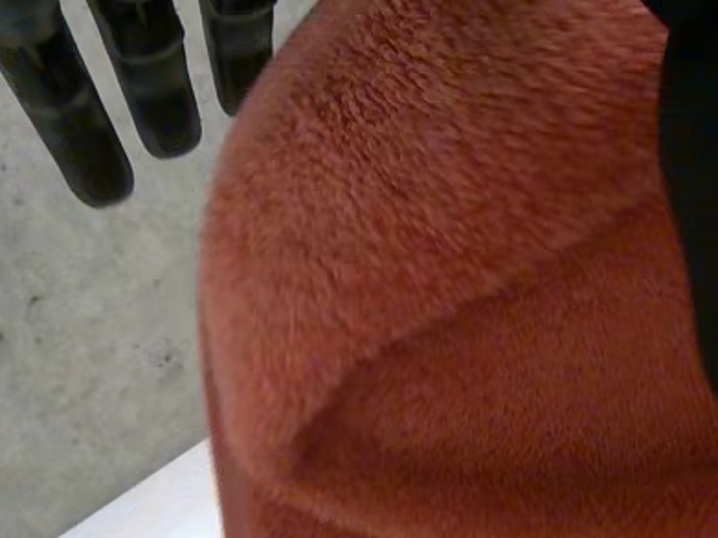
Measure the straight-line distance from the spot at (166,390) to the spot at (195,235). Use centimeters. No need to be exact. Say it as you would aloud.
Fifteen centimetres

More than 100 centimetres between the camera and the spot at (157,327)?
No

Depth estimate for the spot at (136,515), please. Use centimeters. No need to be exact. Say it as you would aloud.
Forty-eight centimetres

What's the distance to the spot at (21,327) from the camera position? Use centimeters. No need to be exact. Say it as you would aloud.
Fifty-five centimetres

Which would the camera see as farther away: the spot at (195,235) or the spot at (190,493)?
The spot at (195,235)

